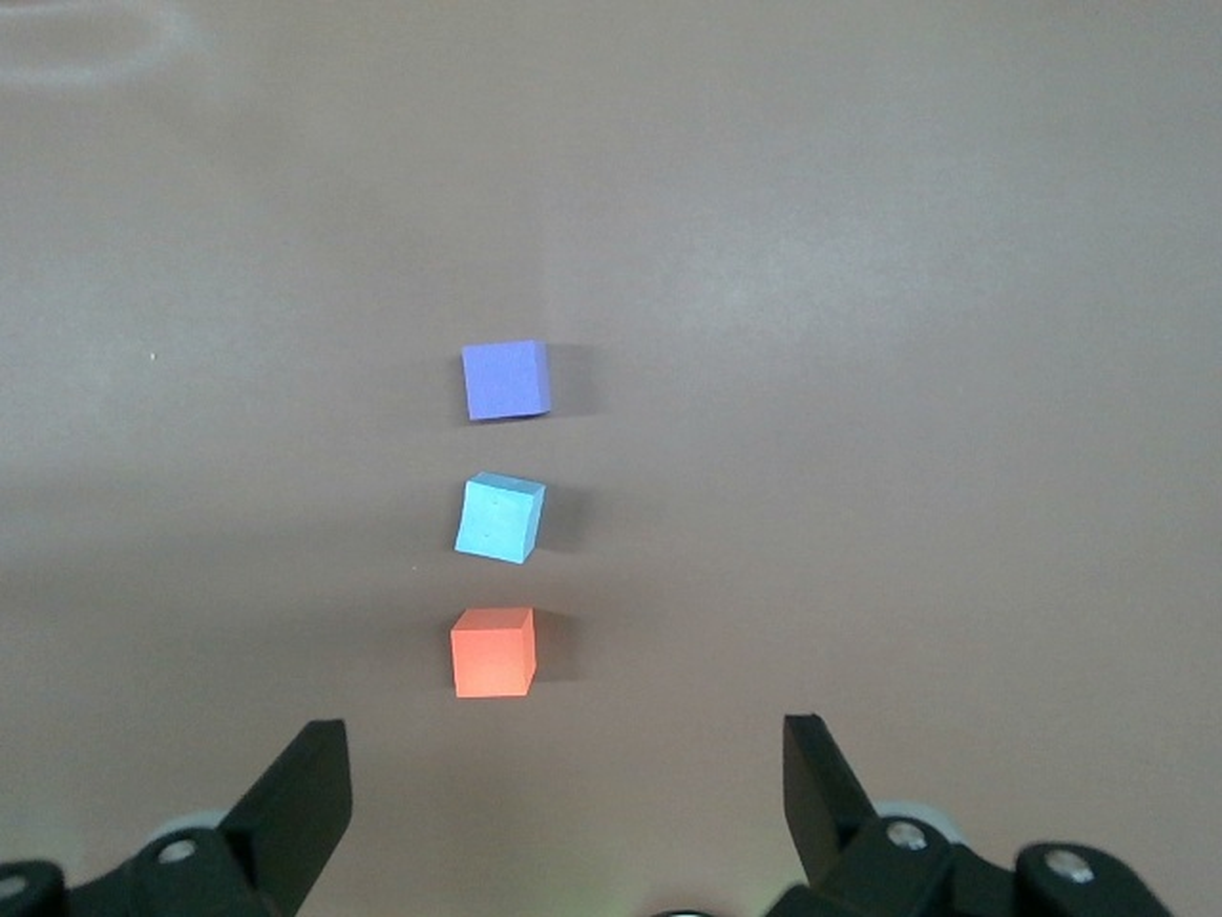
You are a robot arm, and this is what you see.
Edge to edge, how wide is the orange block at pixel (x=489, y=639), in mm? 69 mm
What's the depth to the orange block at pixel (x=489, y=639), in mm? 635 mm
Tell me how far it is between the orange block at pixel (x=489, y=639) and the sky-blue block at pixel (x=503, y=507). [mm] 116 mm
